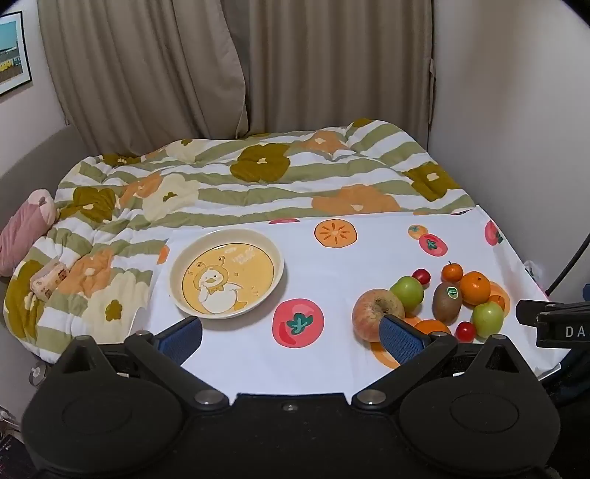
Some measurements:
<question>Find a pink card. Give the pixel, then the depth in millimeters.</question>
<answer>This image doesn't seem to have a pink card in it.</answer>
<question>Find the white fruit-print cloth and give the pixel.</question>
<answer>x=332, y=265</answer>
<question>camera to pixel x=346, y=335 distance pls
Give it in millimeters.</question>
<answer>About 373mm.</answer>
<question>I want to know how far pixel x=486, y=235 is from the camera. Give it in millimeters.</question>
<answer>About 479mm.</answer>
